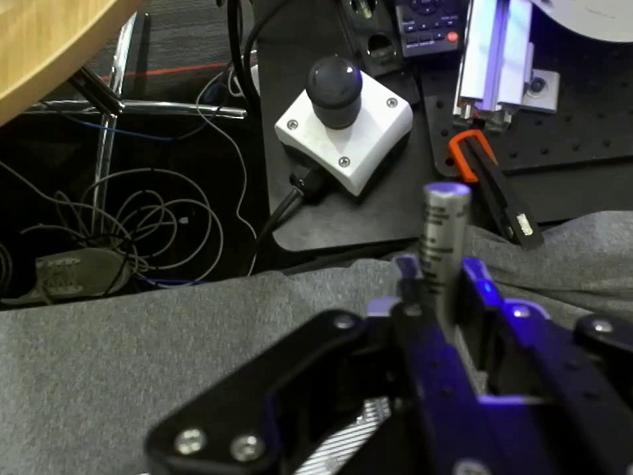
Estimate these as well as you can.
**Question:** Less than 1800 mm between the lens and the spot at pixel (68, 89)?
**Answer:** yep

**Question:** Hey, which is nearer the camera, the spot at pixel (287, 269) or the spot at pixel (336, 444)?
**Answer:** the spot at pixel (336, 444)

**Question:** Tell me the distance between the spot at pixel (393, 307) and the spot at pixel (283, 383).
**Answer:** 44 mm

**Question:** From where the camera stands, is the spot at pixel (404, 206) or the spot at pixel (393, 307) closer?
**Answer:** the spot at pixel (393, 307)

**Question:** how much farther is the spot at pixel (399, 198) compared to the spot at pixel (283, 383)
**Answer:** 299 mm

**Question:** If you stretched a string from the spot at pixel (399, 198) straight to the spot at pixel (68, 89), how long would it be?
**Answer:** 1158 mm

